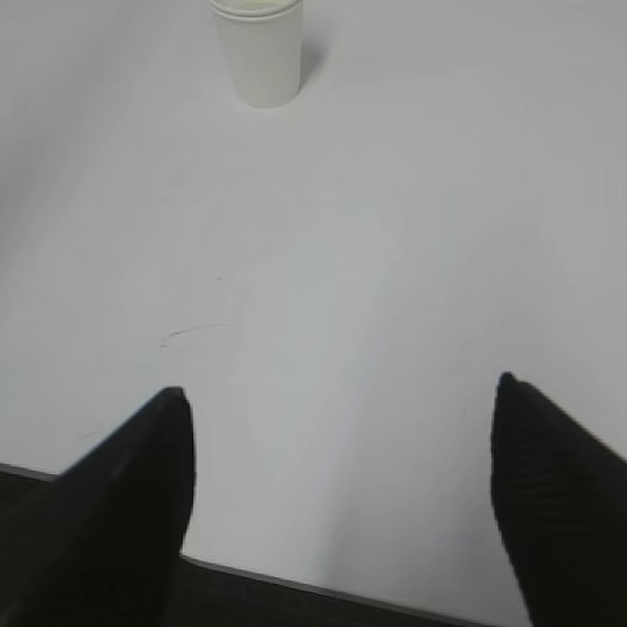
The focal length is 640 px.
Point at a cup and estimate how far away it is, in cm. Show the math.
Position in the image: (260, 32)
Edges: (225, 54), (301, 54)
Apparent span = 301 − 225 = 76 px
Physical span ≈ 5.8 cm
Distance = focal length × physical span ÷ apparent span = 640 × 5.8 ÷ 76 = 48.8 cm
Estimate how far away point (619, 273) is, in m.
0.42
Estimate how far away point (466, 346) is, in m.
0.39
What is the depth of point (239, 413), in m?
0.36
